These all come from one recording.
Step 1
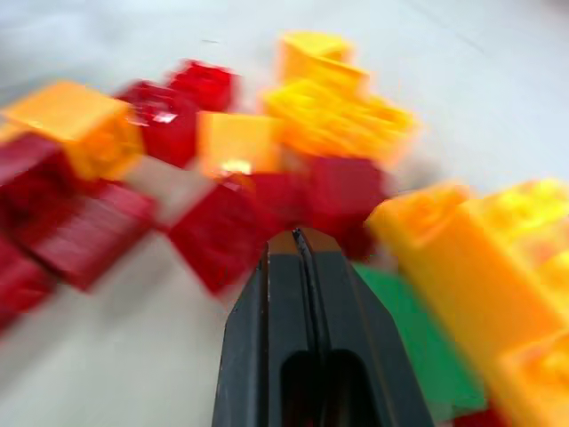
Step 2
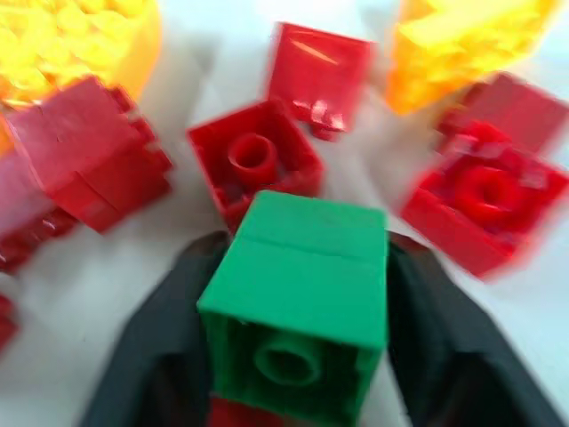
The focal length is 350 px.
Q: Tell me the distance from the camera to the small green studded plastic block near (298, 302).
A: 2.5 inches
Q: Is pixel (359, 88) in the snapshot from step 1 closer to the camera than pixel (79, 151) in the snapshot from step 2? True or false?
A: False
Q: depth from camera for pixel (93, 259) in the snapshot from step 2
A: 4.5 inches
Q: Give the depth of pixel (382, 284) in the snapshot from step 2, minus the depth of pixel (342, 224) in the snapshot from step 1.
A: -2.0 inches
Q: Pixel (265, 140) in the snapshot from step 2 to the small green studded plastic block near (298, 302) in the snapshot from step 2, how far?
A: 2.4 inches
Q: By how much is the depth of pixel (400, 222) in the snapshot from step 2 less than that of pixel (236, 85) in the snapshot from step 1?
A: 3.2 inches
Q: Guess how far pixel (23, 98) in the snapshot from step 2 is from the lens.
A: 4.7 inches
